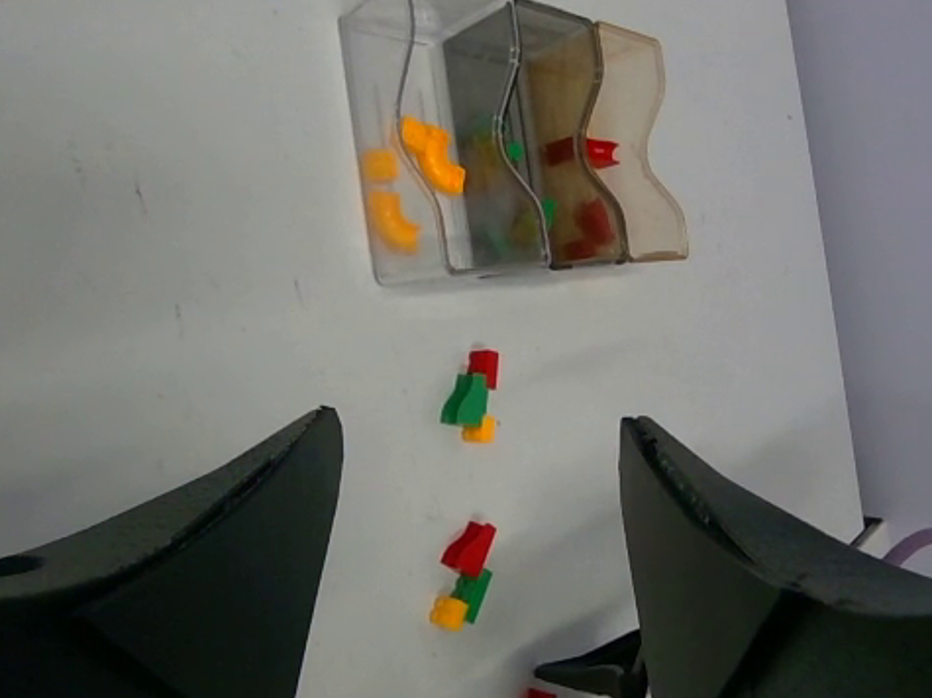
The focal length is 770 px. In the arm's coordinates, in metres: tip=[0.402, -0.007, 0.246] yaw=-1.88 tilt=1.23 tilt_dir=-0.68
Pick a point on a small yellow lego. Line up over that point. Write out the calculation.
Small yellow lego: pixel (446, 612)
Spot straight below the gripper: (81, 452)
Offset right in the image: about 0.198 m
Offset up in the image: about -0.082 m
Image right, in the arm's axes = (cos(yaw), sin(yaw)) = (cos(-1.88), sin(-1.88)) = (-0.304, -0.953)
Image up, in the arm's axes = (-sin(yaw), cos(yaw)) = (0.953, -0.304)
Move = offset right * image right + offset up * image up = 0.198 * (-0.304, -0.953) + (-0.082) * (0.953, -0.304) = (-0.138, -0.164) m
New position = tip + move = (0.402, -0.007) + (-0.138, -0.164) = (0.264, -0.171) m
Distance to move = sqrt((-0.138)^2 + (-0.164)^2) = 0.214 m
Lined up already (within 0.02 m)? 0.214 >= 0.02, so no
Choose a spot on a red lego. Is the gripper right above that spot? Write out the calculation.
Red lego: pixel (481, 361)
Spot straight below the gripper: (81, 452)
Offset right in the image: about 0.218 m
Offset up in the image: about 0.064 m
Image right, in the arm's axes = (cos(yaw), sin(yaw)) = (cos(-1.88), sin(-1.88)) = (-0.304, -0.953)
Image up, in the arm's axes = (-sin(yaw), cos(yaw)) = (0.953, -0.304)
Move = offset right * image right + offset up * image up = 0.218 * (-0.304, -0.953) + 0.064 * (0.953, -0.304) = (-0.005, -0.227) m
New position = tip + move = (0.402, -0.007) + (-0.005, -0.227) = (0.397, -0.234) m
Distance to move = sqrt((-0.005)^2 + (-0.227)^2) = 0.227 m
Lined up (within 0.02 m)? 0.227 >= 0.02, so no
